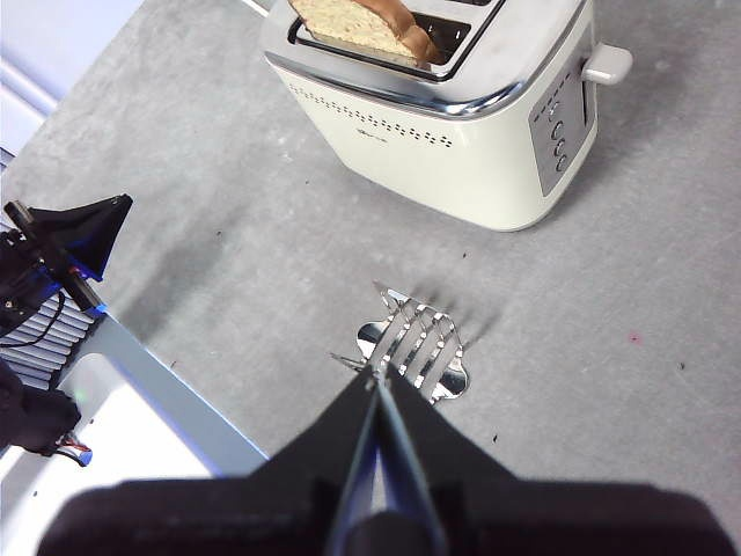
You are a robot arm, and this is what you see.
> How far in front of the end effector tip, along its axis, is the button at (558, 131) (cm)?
Close to 28.5 cm.
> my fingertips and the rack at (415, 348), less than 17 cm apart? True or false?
False.
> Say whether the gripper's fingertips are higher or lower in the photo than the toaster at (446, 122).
In the photo, the gripper's fingertips appear lower than the toaster at (446, 122).
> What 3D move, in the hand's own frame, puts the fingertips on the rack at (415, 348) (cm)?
In the gripper's frame, the offset from the fingertips to the rack at (415, 348) is 3.1 cm to the right, 15.6 cm down and 30.5 cm forward.
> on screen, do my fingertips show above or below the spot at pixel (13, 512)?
The fingertips appear above the spot at pixel (13, 512) in the image.
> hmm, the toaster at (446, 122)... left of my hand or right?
For the toaster at (446, 122), it's right.
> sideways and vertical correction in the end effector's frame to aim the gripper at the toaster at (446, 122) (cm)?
The alignment correction needed for the toaster at (446, 122) in gripper coordinates is 4.2 cm to the right and 4.3 cm up.
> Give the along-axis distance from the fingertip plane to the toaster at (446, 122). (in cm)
Something like 24.6 cm.
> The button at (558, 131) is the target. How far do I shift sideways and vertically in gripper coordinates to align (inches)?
To line the gripper up with the button at (558, 131) in its own frame, it should move 5.1 in to the right and 1.3 in up.
